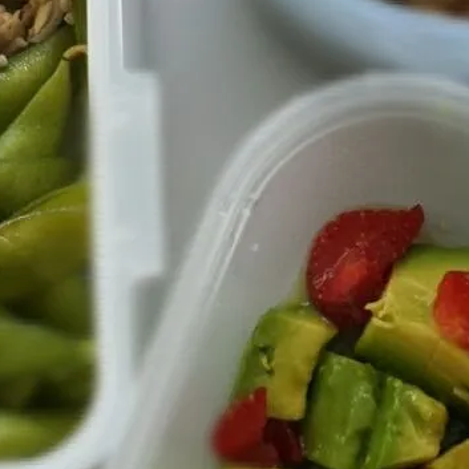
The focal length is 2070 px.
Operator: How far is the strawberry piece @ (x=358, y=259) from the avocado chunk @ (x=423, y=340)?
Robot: 0.017 m
